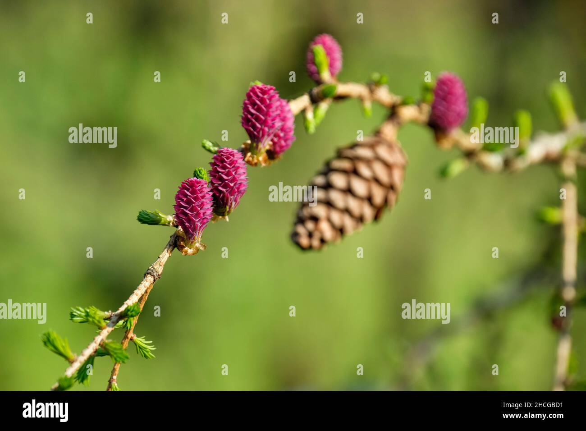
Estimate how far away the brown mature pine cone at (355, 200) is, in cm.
41.0
